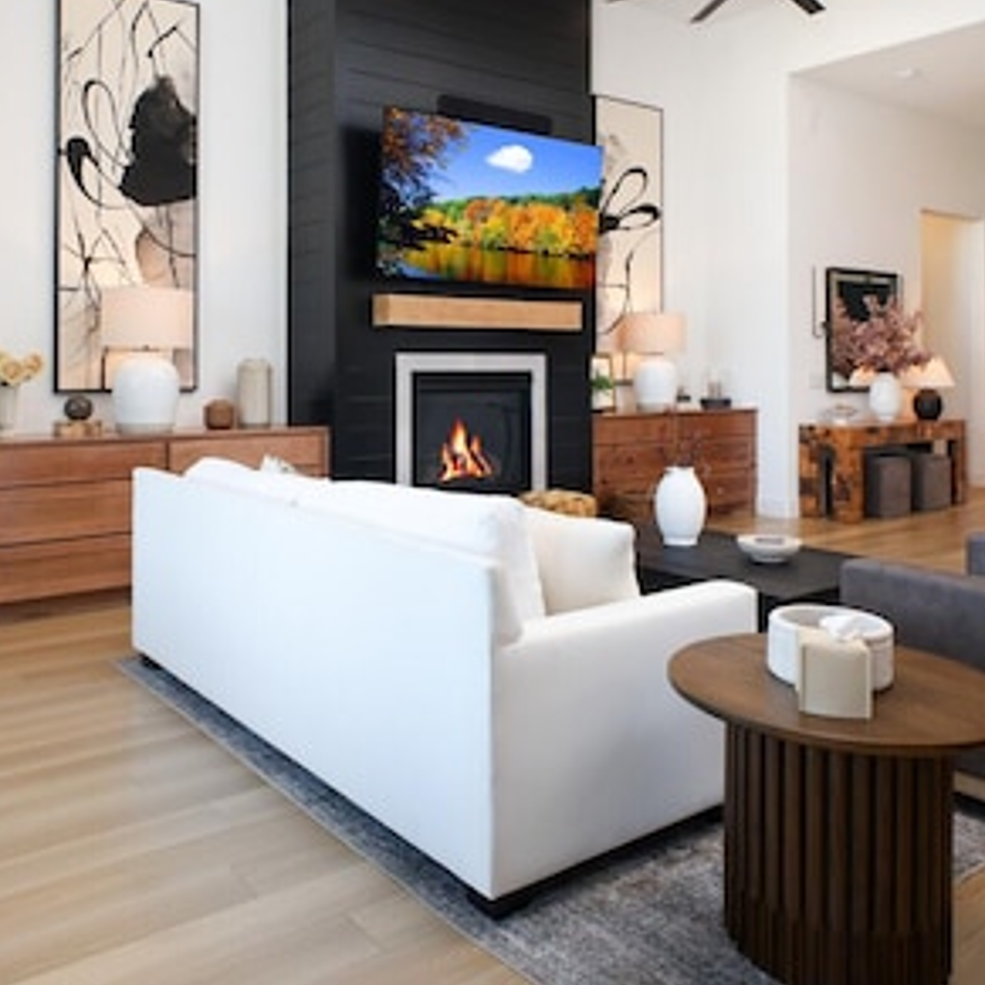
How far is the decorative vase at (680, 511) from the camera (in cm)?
392.4
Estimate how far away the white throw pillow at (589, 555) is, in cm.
245.9
